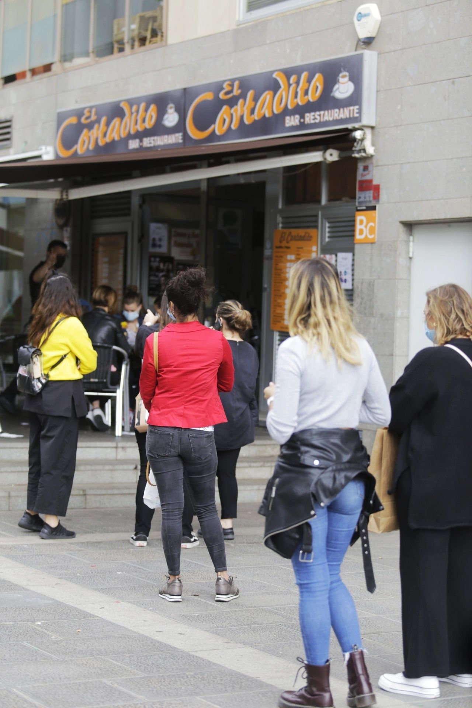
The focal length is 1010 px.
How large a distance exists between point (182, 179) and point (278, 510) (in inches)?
280

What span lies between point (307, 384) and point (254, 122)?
790 cm

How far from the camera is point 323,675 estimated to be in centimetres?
393

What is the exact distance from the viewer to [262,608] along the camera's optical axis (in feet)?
18.7

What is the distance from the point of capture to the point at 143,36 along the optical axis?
13.5 m

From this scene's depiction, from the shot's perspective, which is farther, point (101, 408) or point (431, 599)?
point (101, 408)

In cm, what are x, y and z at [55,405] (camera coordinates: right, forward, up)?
(-130, 726, -37)

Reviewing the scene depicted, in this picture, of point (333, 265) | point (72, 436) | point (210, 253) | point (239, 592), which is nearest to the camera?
point (333, 265)

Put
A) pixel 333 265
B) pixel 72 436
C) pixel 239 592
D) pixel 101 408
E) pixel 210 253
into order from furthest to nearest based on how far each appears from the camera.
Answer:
pixel 210 253 → pixel 101 408 → pixel 72 436 → pixel 239 592 → pixel 333 265

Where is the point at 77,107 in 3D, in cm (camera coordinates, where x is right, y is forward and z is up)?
(-221, 1412, 344)

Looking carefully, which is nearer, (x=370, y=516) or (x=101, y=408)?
(x=370, y=516)

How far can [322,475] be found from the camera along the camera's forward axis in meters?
3.88

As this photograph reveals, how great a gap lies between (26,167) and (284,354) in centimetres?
727

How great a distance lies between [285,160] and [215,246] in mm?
4148

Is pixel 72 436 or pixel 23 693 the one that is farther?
pixel 72 436

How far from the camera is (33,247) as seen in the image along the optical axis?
15.7 m

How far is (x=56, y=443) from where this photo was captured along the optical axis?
7281 mm

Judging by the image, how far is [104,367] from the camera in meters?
10.2

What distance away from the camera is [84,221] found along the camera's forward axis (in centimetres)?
1547

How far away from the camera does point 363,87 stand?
1020 centimetres

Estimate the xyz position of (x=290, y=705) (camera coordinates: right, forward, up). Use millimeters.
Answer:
(213, 3965, -1378)

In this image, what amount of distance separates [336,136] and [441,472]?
21.6 ft

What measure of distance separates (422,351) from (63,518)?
4.63 m
